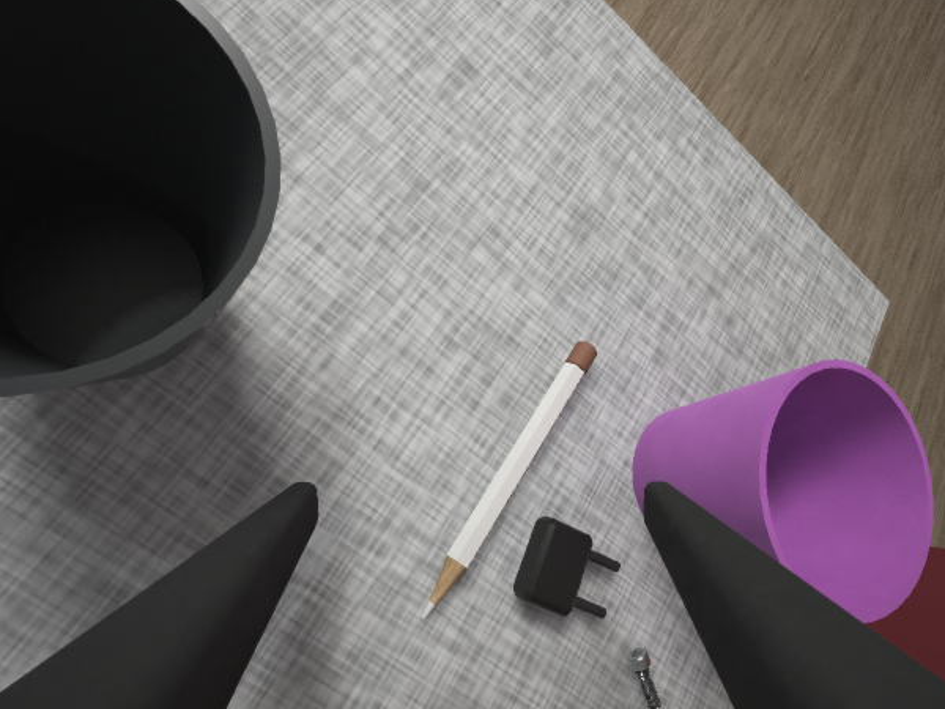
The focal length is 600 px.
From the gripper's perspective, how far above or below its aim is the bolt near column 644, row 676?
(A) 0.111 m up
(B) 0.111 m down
(B)
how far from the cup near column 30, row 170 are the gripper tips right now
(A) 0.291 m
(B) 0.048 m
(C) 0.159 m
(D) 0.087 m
(C)
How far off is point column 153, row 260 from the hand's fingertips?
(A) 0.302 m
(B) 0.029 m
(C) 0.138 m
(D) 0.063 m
(C)
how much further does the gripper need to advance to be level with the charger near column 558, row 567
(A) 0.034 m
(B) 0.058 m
(B)
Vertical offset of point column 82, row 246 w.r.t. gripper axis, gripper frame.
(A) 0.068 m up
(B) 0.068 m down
(A)
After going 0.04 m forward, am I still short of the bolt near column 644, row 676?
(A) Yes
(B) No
(A)
